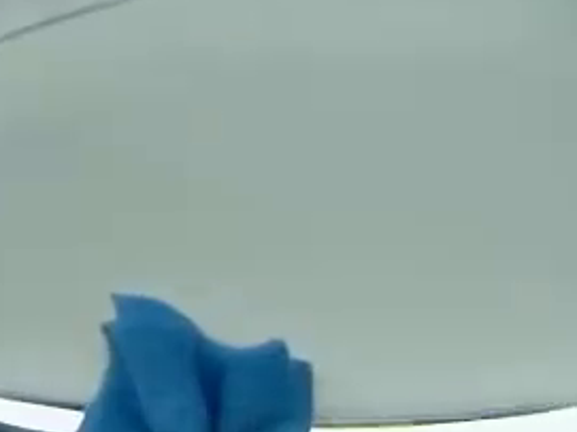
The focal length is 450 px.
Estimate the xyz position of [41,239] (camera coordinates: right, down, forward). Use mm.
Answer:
(-111, 9, 182)

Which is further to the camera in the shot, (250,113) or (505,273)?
(250,113)

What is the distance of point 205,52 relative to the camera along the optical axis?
24.9 centimetres

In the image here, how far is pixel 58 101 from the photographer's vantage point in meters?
0.24

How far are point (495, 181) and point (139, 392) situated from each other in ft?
0.52

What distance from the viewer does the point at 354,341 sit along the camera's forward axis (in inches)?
5.67

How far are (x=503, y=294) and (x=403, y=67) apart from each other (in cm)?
12.7

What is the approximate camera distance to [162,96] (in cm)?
22.9

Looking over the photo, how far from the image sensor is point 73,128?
8.86 inches

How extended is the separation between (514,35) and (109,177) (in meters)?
0.25

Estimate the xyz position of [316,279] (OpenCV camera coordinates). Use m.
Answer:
(0.010, 0.022, 0.159)

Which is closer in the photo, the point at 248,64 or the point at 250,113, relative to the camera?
the point at 250,113

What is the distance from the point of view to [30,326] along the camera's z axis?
15.6 centimetres

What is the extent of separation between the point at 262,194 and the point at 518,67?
0.540 feet

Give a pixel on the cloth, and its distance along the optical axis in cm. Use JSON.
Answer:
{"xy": [184, 390], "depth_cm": 11.0}

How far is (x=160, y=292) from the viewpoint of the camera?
0.16 m

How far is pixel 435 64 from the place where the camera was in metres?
0.22

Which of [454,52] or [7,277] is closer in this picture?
[7,277]
